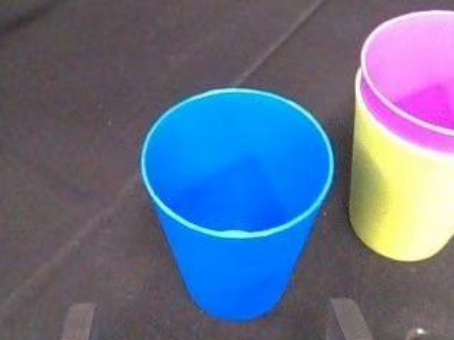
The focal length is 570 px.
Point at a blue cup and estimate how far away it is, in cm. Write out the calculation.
Pixel: (236, 159)
Endpoints: (208, 92), (286, 285)
Span in pixels = √((286 - 208)² + (285 - 92)²) = 208 px
True span ≈ 7.9 cm
Distance from the camera = focal length × true span / span in pixels = 570 × 7.9 / 208 = 21.6 cm
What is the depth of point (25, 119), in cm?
32.3
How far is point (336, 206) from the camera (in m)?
0.270
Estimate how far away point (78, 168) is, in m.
0.296
